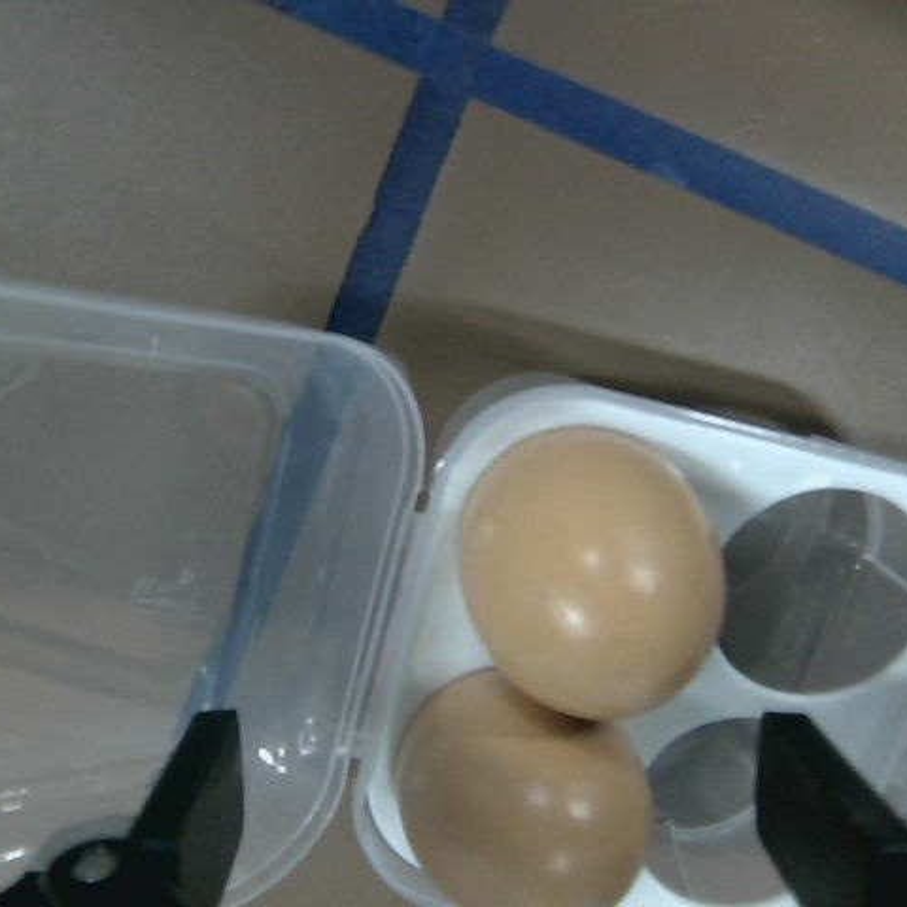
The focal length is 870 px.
the brown egg at <594, 577> real width (meters)	0.04
distance between the egg tray at <890, 717> and the brown egg at <594, 577> (meters)	0.08
more remote of the egg tray and the brown egg at <594, 577>	egg tray
